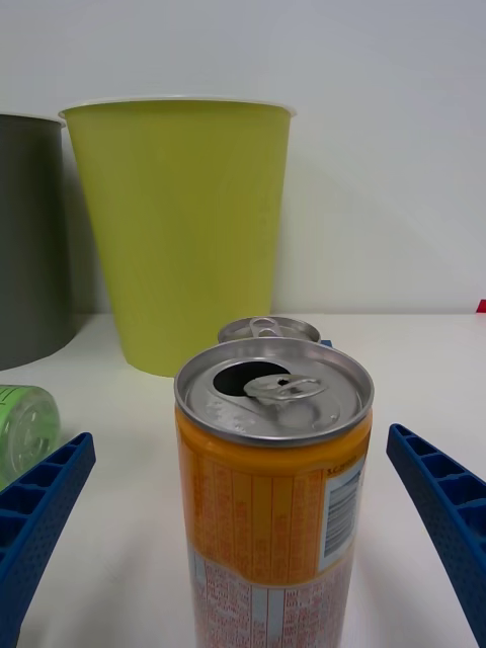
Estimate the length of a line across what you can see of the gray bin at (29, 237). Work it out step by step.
Physical size ≈ 22.9 cm
Edges: (37, 118), (37, 359)
Apparent size = 359 − 118 = 241 px
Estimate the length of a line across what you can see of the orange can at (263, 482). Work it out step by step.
Physical size ≈ 4.6 cm
Edges: (181, 482), (361, 482)
Apparent size = 361 − 181 = 180 px
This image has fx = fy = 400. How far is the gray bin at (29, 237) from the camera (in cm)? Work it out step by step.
Depth = focal length × physical size ÷ apparent size = 400 × 22.9 ÷ 241 = 38.0 cm
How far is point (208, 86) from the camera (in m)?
0.427
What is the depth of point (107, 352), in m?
0.426
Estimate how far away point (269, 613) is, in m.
0.103
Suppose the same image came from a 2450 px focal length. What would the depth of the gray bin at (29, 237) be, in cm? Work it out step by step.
Depth = focal length × physical size ÷ apparent size = 2450 × 22.9 ÷ 241 = 232.8 cm
